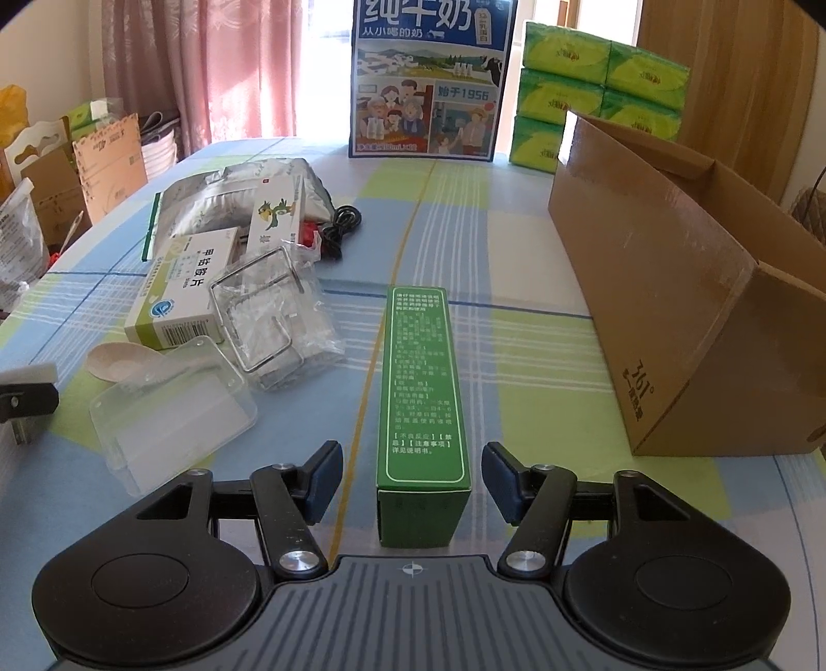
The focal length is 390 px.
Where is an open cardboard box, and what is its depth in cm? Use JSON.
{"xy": [671, 310], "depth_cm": 16.4}
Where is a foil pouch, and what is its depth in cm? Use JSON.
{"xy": [227, 202], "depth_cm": 30.3}
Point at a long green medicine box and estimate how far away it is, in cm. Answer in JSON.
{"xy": [421, 382], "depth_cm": 13.3}
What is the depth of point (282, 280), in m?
0.230
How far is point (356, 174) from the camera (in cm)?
46.5
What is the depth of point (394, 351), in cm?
14.4
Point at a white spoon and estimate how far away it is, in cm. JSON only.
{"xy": [119, 364], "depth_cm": 19.8}
